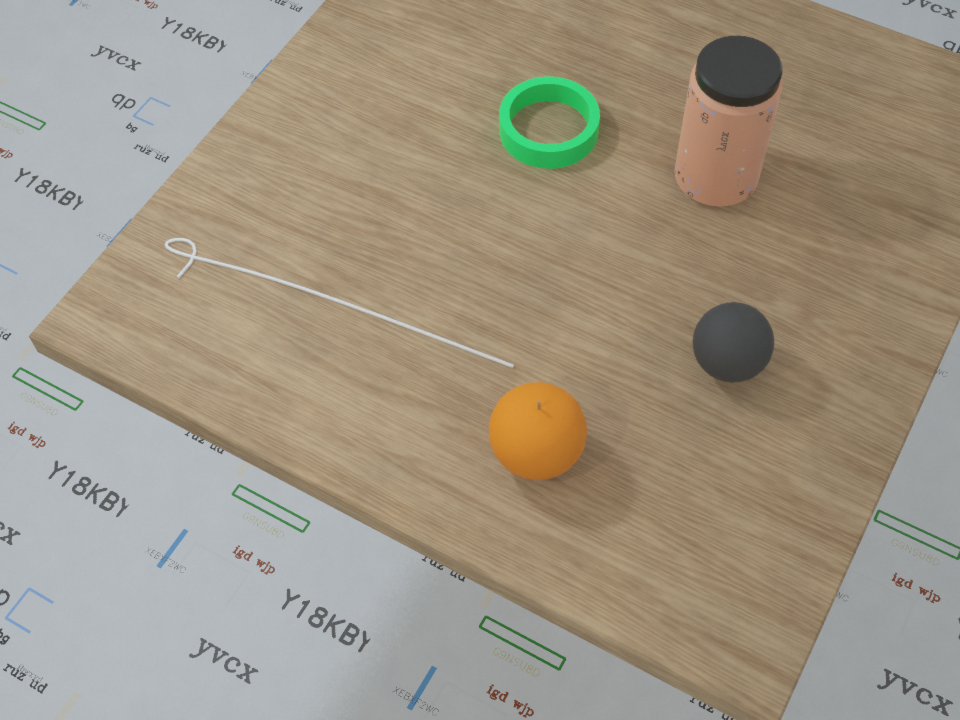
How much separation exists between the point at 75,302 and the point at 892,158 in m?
0.76

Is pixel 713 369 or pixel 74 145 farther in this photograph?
pixel 74 145

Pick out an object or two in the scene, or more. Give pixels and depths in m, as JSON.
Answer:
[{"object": "jar", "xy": [728, 120], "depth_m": 1.098}, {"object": "ball", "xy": [733, 342], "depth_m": 1.051}]

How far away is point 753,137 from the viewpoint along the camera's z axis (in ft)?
3.67

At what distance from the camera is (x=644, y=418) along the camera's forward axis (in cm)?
108.5

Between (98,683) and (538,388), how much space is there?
0.94 metres

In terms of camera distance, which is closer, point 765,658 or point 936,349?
point 765,658

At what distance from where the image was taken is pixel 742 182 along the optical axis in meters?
1.17

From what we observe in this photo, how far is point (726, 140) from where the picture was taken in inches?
44.06

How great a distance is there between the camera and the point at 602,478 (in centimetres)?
105.7

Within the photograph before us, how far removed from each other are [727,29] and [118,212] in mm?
1131

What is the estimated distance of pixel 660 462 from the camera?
3.490 feet

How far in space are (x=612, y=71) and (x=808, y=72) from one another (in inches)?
7.59

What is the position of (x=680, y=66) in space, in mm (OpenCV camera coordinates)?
(199, -291, 1295)

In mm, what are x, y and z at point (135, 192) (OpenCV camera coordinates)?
(-555, -270, 2108)

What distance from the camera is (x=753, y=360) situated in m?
1.06

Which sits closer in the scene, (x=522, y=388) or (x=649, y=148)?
(x=522, y=388)

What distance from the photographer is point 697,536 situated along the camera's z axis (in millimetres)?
1029
